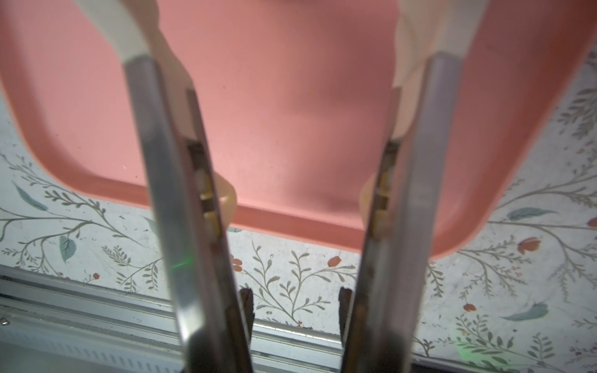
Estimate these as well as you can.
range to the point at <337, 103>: 106mm
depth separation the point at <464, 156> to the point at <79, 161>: 31mm
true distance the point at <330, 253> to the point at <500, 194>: 98mm
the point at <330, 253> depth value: 147mm
